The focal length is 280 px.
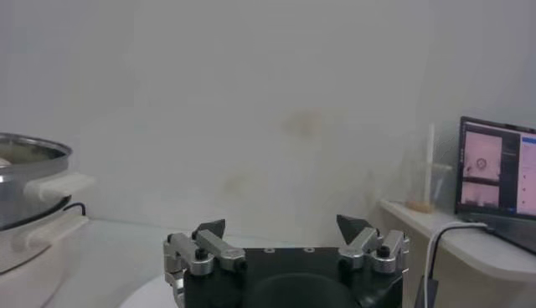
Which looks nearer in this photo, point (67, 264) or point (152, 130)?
point (67, 264)

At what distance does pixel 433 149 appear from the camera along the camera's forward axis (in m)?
0.745

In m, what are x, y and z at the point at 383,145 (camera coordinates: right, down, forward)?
(0.300, -0.037, 0.731)

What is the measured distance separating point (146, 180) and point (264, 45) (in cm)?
44.3

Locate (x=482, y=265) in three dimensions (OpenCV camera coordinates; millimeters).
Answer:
(327, 165, 421)

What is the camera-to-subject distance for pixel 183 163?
27.25 inches

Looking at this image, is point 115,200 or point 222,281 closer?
point 222,281

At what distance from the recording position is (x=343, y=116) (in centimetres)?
70.8

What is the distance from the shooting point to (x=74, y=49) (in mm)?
637

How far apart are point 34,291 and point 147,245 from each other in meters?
0.252

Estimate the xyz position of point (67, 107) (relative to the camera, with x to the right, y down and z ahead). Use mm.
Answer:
(-488, -124, 658)

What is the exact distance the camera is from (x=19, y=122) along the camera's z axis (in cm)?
64.9

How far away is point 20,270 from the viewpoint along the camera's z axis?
13.24 inches

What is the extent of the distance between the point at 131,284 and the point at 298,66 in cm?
58.0

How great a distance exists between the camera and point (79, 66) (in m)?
0.643

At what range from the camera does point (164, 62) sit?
25.76 inches

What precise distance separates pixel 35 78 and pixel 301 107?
2.089ft

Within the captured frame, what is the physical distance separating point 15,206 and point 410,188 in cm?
75.6

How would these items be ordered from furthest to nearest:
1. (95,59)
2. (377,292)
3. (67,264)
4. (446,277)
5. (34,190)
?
(95,59) > (446,277) > (67,264) > (34,190) > (377,292)

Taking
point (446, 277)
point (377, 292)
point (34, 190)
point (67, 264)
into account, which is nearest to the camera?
point (377, 292)

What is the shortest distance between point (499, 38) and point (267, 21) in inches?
24.18

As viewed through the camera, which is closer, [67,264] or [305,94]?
[67,264]

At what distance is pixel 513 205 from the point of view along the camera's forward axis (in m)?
0.697
